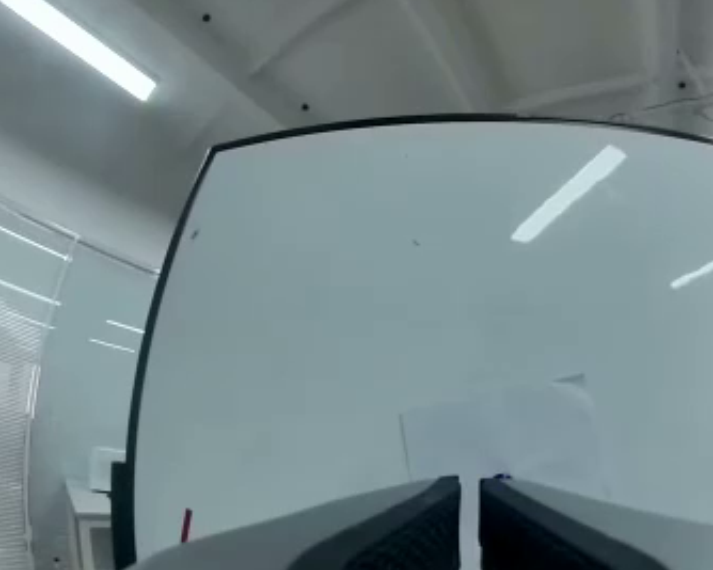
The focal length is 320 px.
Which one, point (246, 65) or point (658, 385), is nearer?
point (658, 385)

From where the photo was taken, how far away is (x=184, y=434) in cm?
42.8

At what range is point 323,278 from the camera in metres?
0.456

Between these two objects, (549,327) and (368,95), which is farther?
(368,95)

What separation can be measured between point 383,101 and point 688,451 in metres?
3.259

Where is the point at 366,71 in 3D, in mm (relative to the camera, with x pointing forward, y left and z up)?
(2613, 22, 1820)

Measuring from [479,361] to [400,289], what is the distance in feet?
0.450

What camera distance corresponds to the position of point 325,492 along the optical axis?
33.5 cm

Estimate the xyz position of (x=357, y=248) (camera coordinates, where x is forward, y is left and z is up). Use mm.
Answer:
(461, -1, 50)

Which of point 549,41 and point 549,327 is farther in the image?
point 549,41

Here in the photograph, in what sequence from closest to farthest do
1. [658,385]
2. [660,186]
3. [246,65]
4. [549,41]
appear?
1. [658,385]
2. [660,186]
3. [549,41]
4. [246,65]

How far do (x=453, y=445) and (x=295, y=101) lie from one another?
10.955ft

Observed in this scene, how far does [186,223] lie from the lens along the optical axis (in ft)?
1.981

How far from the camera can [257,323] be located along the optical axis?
0.460m

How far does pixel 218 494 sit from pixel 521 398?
396 millimetres

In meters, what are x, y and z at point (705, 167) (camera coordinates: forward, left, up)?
(0.351, -0.607, 0.251)

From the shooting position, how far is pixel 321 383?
0.392 m

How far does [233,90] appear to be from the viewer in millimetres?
2661

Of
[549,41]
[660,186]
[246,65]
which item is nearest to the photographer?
[660,186]

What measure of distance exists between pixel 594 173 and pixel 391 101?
9.398 ft

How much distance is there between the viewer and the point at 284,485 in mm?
354

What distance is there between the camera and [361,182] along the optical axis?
0.517 meters

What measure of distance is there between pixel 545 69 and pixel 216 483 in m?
3.277
